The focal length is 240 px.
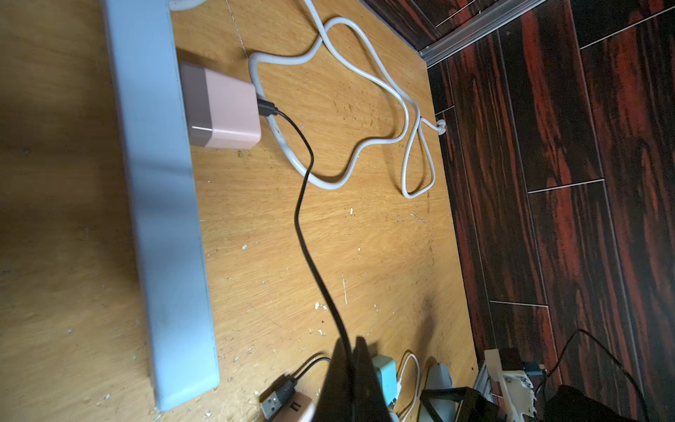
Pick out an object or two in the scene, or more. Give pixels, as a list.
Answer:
- black cable (297,222)

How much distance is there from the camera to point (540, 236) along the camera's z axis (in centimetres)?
48.8

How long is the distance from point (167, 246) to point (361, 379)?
4.35 inches

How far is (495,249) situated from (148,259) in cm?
61.5

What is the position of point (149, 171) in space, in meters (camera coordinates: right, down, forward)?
(-0.098, -0.020, 0.118)

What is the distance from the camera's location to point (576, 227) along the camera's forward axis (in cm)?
45.1

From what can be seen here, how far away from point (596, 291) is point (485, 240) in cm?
19.8

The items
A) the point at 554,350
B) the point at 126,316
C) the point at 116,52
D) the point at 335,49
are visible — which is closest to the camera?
the point at 116,52

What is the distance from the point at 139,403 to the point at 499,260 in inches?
24.34

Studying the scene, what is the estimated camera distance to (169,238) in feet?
0.393

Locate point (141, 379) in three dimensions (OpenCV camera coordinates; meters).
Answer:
(-0.120, 0.091, 0.138)

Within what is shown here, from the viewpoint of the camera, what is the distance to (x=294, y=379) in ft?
0.673

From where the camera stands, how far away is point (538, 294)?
499 mm

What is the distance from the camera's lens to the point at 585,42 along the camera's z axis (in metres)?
0.421

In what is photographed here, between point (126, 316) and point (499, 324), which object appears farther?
point (499, 324)

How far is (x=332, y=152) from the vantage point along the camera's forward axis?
282mm

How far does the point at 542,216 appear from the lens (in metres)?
0.481

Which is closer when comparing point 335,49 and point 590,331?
point 335,49
